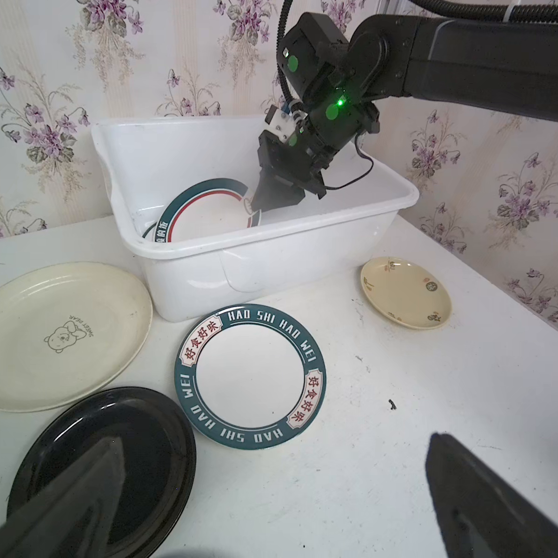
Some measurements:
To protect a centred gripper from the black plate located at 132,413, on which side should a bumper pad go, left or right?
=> left
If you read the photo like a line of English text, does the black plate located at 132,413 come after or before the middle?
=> before
